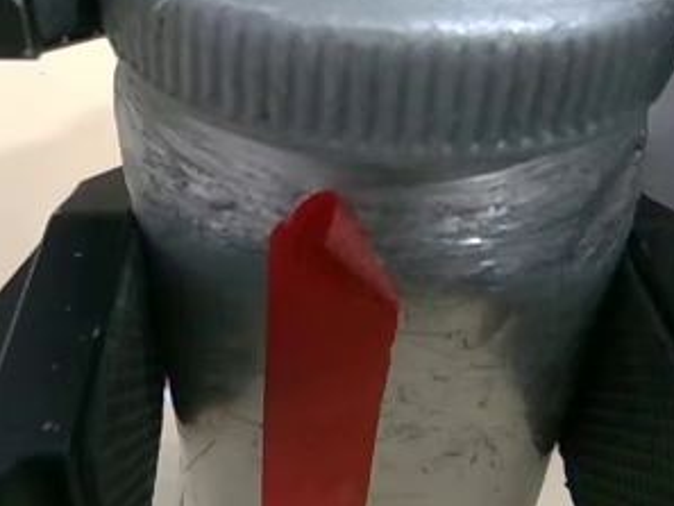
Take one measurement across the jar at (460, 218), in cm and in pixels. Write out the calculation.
True size ≈ 3.9 cm
Edge pixels: (153, 264), (638, 193)
Size in pixels = sqrt((638 - 153)^2 + (264 - 193)^2) = 490 px
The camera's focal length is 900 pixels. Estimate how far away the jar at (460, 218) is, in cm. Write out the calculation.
Distance = focal length * true size / size in pixels = 900 * 3.9 / 490 = 7.2 cm
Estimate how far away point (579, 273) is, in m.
0.068
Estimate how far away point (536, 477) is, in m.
0.085
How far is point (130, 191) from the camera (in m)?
0.075
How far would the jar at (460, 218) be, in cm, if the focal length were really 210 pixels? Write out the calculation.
Distance = focal length * true size / size in pixels = 210 * 3.9 / 490 = 1.7 cm
